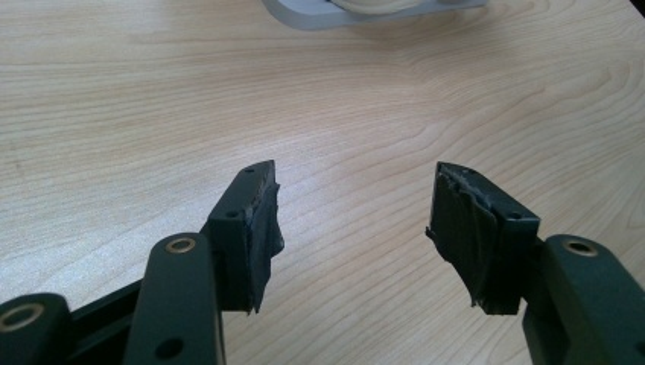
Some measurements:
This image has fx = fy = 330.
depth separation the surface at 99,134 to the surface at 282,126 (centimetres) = 4
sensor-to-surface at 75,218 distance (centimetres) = 13
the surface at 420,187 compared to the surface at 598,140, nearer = surface at 420,187
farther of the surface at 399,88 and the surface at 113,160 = surface at 399,88
